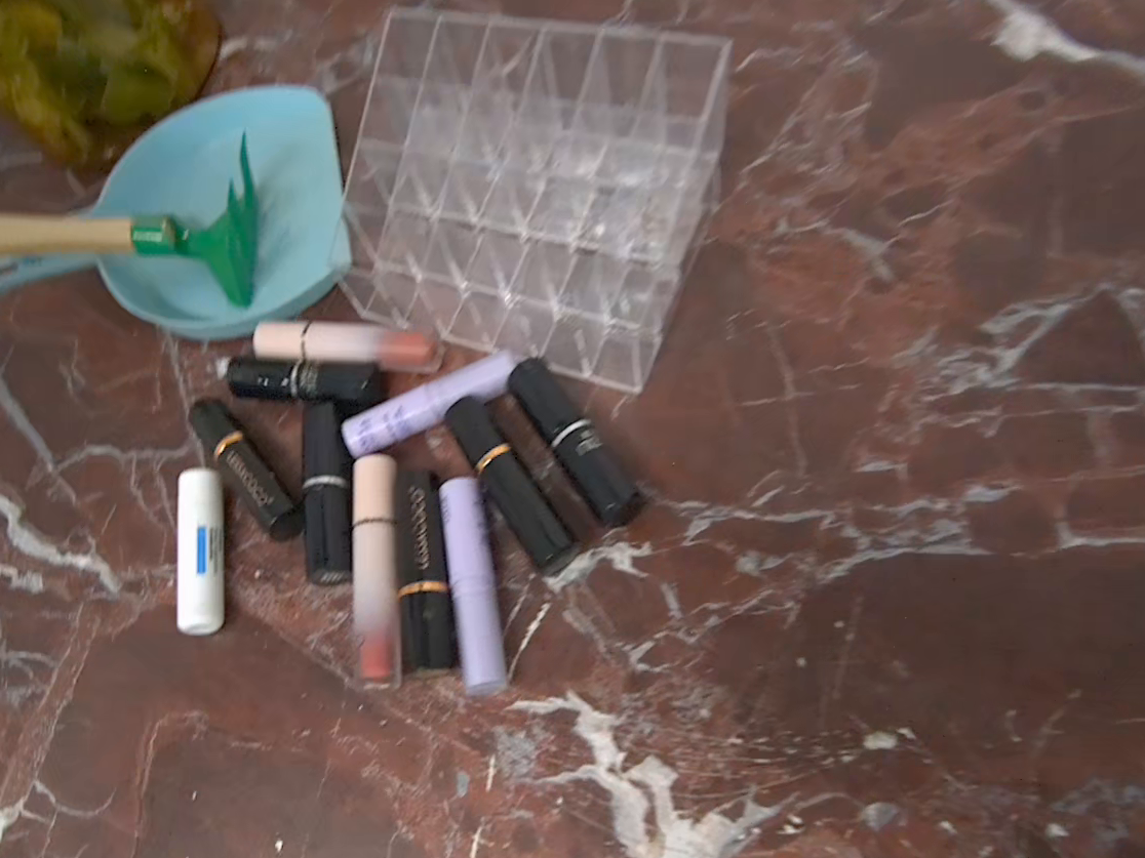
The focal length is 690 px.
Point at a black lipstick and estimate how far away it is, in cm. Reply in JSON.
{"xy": [531, 518], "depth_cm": 27.1}
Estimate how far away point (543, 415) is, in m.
0.285
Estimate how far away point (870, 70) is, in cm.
31.6
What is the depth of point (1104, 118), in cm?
28.1
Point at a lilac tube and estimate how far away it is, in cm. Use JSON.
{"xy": [415, 411], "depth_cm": 30.4}
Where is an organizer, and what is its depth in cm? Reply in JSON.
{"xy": [531, 185], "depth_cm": 30.3}
